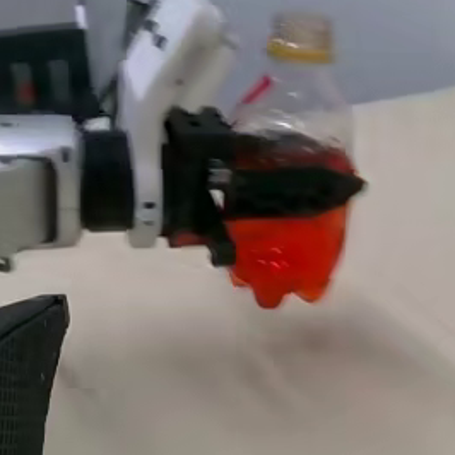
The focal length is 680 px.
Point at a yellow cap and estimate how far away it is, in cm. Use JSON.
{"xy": [301, 38], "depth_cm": 33.3}
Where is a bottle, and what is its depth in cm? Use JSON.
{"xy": [288, 255], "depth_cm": 33.7}
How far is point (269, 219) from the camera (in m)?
0.323
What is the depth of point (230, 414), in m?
0.342
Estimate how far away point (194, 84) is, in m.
0.299
